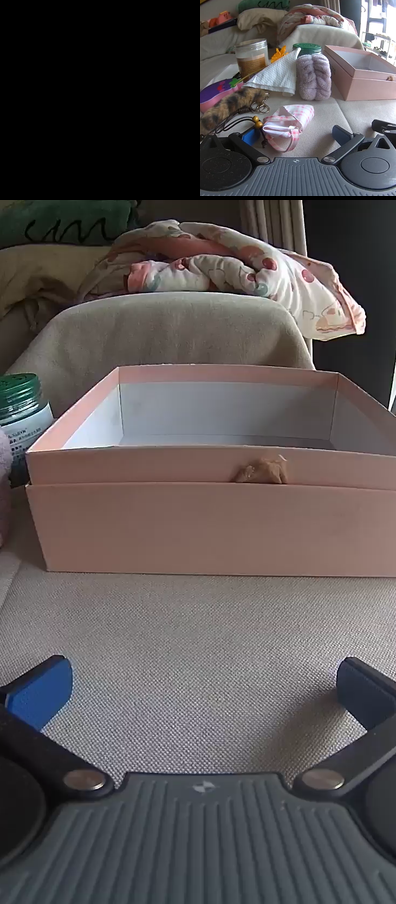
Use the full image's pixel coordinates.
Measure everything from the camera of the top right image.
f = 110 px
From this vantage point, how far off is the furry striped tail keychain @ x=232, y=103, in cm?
15.8 centimetres
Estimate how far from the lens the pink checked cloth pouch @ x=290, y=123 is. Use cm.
13.7 centimetres
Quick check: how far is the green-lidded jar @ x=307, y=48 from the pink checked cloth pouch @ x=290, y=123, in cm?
16.4 centimetres
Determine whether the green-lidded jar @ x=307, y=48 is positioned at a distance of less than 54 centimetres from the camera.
Yep
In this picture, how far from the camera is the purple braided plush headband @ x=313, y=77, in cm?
18.4 centimetres
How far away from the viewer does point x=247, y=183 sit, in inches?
1.5 inches
